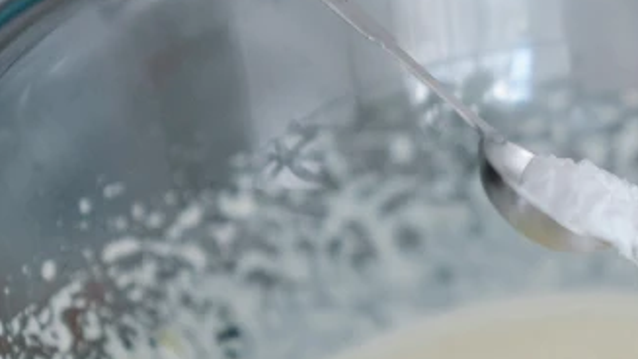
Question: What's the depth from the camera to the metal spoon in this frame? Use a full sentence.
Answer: The distance between the lens and the metal spoon is 573 mm.

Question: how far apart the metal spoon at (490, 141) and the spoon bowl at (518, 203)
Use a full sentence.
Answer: The actual distance between the metal spoon at (490, 141) and the spoon bowl at (518, 203) is close to 16 mm.

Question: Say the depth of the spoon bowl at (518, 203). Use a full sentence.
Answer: The spoon bowl at (518, 203) sits 570 mm from the camera.

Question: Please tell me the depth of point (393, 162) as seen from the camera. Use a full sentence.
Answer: From the look of it, point (393, 162) is 640 mm from the camera.

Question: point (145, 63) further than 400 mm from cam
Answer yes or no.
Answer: Yes.

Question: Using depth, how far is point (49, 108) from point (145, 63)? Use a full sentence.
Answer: Point (49, 108) and point (145, 63) sit about 33 mm from each other.

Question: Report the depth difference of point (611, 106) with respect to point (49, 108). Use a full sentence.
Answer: Compared with point (49, 108), point (611, 106) is farther from the lens by 95 mm.

